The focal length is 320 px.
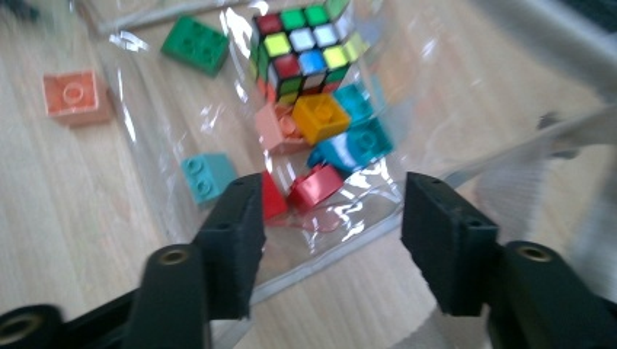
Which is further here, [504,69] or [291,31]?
[504,69]

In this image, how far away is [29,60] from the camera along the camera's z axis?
23.7cm

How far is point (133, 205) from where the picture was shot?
22.6 cm

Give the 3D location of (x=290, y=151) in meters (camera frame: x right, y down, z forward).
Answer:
(-0.013, -0.019, 0.247)

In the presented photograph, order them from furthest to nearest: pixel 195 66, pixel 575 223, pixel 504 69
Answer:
pixel 504 69 > pixel 575 223 > pixel 195 66

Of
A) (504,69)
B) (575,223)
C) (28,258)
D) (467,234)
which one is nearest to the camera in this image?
(467,234)

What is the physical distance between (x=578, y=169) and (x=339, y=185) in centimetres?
26.5

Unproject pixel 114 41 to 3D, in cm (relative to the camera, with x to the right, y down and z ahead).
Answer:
(-15.6, -10.9, 25.3)

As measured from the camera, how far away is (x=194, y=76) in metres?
0.260

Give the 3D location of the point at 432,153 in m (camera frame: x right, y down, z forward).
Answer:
(0.114, -0.020, 0.286)

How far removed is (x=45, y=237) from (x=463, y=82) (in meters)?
0.373

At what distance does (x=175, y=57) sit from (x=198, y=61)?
0.024m

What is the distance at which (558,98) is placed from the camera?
335mm

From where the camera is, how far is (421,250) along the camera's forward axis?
91 mm

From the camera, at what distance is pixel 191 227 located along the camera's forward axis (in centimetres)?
23.0

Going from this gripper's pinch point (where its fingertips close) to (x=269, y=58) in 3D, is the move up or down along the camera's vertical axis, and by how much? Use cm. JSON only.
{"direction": "up", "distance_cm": 8.7}

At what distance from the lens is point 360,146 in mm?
247

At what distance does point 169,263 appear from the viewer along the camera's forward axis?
0.218 ft

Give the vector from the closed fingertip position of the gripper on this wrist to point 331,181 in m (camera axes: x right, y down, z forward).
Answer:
(0.008, -0.004, 0.112)

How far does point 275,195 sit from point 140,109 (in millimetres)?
129

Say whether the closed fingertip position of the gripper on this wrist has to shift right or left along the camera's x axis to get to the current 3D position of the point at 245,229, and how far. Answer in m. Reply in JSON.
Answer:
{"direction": "left", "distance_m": 0.024}

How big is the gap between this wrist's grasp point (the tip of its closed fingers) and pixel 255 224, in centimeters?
3.3

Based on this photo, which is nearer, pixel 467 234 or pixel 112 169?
pixel 467 234

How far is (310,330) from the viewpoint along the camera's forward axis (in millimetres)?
227

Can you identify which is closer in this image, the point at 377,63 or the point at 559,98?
the point at 377,63

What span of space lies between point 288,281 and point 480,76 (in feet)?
0.908

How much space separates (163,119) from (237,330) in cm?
16.6
